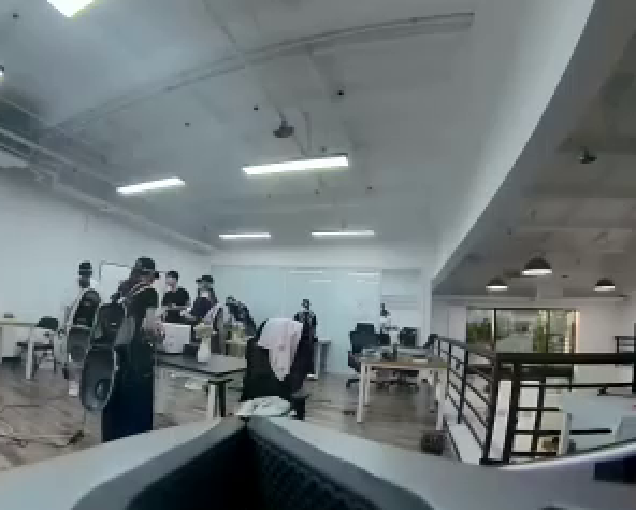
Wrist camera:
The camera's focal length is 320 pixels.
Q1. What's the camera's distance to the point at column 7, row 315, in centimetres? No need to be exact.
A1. 309 cm

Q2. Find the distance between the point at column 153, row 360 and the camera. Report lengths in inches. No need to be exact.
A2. 81 in

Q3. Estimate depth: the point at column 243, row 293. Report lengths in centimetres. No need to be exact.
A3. 568 cm

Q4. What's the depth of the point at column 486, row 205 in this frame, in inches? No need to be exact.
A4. 103 in

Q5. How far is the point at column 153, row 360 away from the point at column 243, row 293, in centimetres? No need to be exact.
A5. 364 cm

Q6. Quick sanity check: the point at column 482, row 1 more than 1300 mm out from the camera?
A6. yes

